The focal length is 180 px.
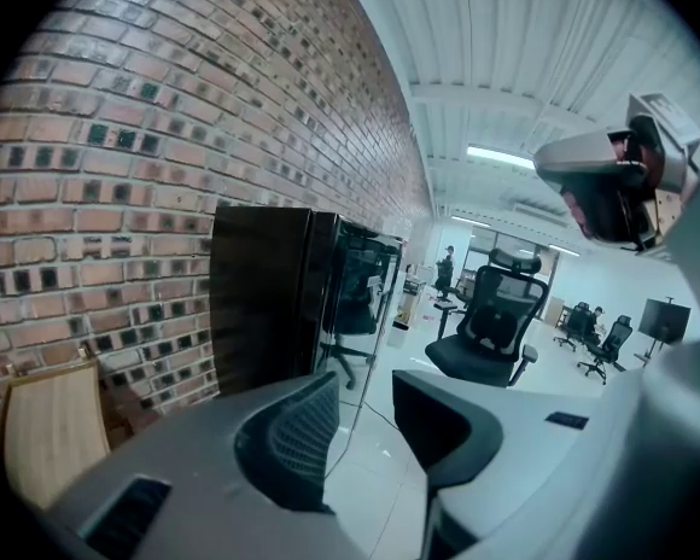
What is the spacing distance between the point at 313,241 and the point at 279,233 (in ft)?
0.228

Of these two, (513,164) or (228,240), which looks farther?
(513,164)

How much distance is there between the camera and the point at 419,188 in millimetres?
2627

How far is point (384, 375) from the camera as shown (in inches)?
55.57

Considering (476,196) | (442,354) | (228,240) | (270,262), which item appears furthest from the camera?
(476,196)

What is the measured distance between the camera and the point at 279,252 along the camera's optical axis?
0.281 metres

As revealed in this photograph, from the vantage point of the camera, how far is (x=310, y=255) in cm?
25.5

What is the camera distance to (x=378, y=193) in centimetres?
135.9

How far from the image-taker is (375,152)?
1127 millimetres

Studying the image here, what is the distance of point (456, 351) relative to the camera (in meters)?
0.973

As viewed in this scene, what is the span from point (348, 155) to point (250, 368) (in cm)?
105.5

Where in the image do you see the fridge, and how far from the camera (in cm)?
(273, 307), 30.3 cm

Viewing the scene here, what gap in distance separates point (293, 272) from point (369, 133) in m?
1.197

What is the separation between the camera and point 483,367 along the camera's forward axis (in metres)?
0.824

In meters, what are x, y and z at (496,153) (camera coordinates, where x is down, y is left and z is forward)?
(-1.511, -1.719, 1.512)

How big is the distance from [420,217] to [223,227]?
3588 millimetres

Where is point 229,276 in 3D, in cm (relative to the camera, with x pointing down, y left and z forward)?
(-0.6, 27.4, 37.8)

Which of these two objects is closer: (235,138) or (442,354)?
(235,138)
